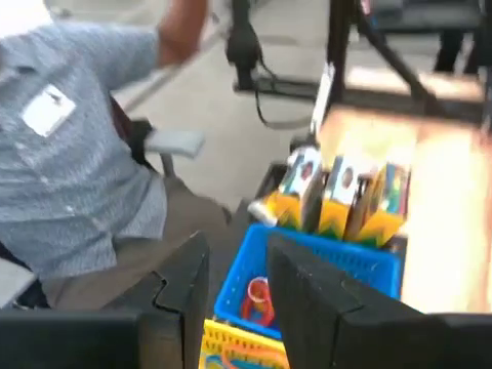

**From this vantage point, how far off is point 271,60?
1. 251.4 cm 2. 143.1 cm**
1.

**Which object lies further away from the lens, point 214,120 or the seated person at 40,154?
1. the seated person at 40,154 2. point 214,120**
2.

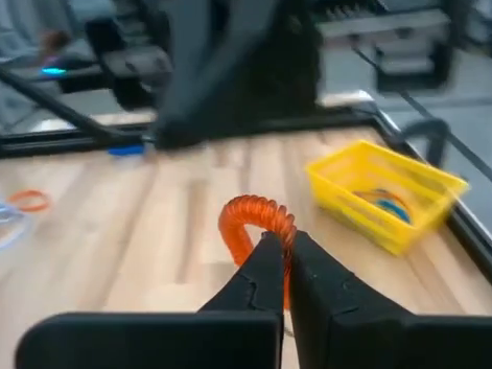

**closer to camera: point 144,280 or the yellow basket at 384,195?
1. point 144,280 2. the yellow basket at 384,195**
1.

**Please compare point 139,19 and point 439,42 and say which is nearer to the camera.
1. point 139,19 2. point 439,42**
2.

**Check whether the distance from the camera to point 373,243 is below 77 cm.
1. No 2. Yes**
2.

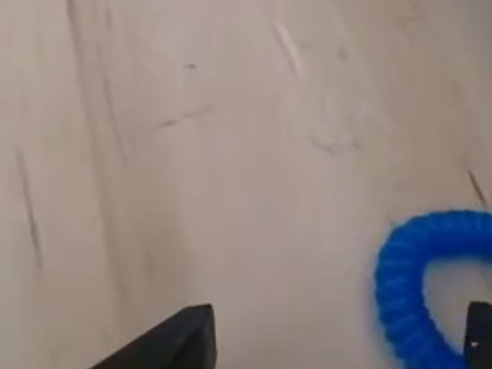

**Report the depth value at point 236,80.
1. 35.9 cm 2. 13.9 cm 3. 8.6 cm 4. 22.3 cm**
2.

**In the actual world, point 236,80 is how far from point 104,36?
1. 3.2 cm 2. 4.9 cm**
1.

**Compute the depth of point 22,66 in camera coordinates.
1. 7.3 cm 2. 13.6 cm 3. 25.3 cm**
2.

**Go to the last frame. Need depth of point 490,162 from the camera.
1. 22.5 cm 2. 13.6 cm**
2.

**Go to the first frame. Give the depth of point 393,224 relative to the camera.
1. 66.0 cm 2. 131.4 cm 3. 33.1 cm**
3.

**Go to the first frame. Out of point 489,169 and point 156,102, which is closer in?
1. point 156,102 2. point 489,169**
2.

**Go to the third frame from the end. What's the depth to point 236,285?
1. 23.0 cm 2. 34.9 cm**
2.

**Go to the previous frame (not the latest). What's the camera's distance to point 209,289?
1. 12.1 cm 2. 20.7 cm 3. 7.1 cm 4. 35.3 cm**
4.

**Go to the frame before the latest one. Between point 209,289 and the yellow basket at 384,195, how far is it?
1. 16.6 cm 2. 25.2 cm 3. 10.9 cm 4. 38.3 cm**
2.

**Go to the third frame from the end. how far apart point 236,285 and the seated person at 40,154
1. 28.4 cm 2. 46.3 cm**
2.

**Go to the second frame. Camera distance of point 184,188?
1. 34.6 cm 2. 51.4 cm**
2.

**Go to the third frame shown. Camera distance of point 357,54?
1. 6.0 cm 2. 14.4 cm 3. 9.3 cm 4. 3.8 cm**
2.

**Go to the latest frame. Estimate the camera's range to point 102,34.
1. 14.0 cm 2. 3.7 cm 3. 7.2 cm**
1.

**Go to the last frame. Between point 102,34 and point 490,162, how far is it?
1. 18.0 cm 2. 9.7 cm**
2.

